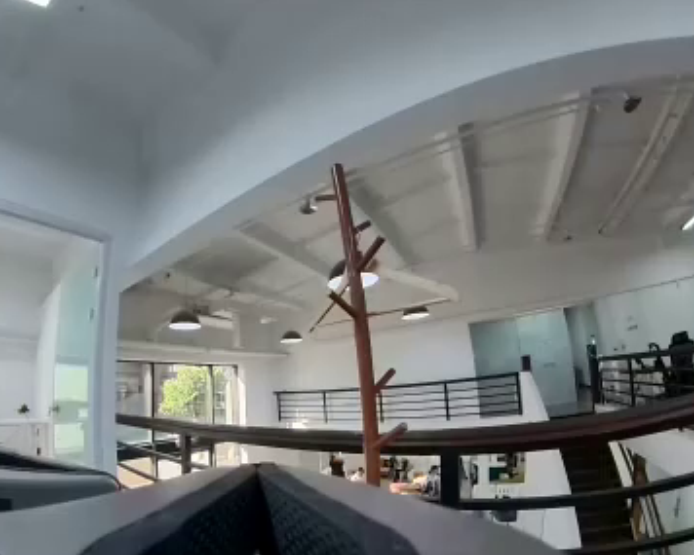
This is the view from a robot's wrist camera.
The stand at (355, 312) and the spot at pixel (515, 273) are 6.22 m apart.
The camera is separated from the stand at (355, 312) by 0.71 m.
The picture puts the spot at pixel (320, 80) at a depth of 1.55 m.
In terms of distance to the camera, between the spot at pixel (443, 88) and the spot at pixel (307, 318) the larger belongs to the spot at pixel (307, 318).
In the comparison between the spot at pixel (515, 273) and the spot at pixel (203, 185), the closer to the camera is the spot at pixel (203, 185).
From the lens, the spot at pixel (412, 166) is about 3.95 m away.
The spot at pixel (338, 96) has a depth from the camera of 1.46 m.
